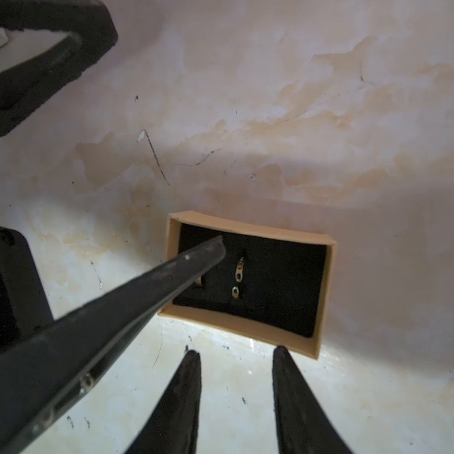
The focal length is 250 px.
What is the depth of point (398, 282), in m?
0.124
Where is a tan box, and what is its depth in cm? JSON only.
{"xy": [234, 324], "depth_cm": 12.3}
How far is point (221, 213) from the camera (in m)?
0.144
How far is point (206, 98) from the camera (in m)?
0.144
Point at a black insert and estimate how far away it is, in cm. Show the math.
Position in the image: (280, 287)
Opposite edges: (242, 316), (254, 236)
Size in pixels = √((254 − 242)² + (316 − 236)²) = 81 px
Real size ≈ 3.9 cm
Depth = focal length × real size ÷ size in pixels = 250 × 3.9 ÷ 81 = 12.0 cm
